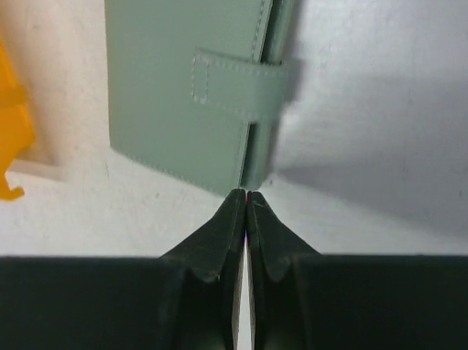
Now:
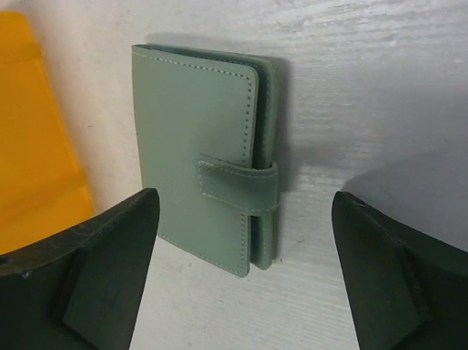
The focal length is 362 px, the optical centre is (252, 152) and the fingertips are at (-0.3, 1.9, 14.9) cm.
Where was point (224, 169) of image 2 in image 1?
[226, 66]
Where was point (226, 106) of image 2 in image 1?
out of view
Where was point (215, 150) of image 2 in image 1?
[217, 42]
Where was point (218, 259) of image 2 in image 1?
[201, 181]
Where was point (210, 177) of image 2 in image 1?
[206, 77]
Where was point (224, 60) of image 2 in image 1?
out of view
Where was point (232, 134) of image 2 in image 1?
[241, 22]
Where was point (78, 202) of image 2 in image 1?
[15, 123]
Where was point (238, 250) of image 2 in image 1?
[229, 167]
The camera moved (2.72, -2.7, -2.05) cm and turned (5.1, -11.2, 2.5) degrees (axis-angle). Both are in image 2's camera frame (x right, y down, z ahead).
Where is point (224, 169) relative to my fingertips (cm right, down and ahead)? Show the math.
Same point in image 1: (226, 66)
Lens distortion: small
With the camera's turn undone = (226, 66) rotated by (-5.1, 11.2, -2.5) degrees = (294, 99)
Disparity in x = 294 − 224 = 70 px
Pixels from centre = 294 − 252 = 42 px
Depth = (focal length × move right − pixels from centre × move ahead) ÷ disparity = (362 × 2.72 − 42 × (-2.05)) ÷ 70 = (984.64 − (-86.1)) ÷ 70 = 1070.74 ÷ 70 = 15.3 cm
Right of the camera = (x − centre x) × depth ÷ focal length = (224 − 252) × 15.3 ÷ 362 = -1.2 cm
Down from the camera = (y − centre y) × depth ÷ focal length = (169 − 152) × 15.3 ÷ 362 = 0.7 cm
Offset = (right, down, depth) − fingertips = (-1.2, 0.7, 15.3) − (-0.3, 1.9, 14.9) = (-0.9, -1.2, 0.4) cm
Between the fingers? maybe
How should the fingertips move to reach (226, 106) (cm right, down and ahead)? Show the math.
Same point in image 1: out of view, so can't triangulate
Depth ≈ 14.5 cm
Right of the camera = (x − centre x) × depth ÷ focal length = (226 − 252) × 14.5 ÷ 362 = -1.0 cm
Down from the camera = (y − centre y) × depth ÷ focal length = (106 − 152) × 14.5 ÷ 362 = -1.8 cm
Offset = (right, down, depth) − fingertips = (-1.0, -1.8, 14.5) − (-0.3, 1.9, 14.9) = (-0.7, -3.7, -0.4) cm
Between the fingers? no
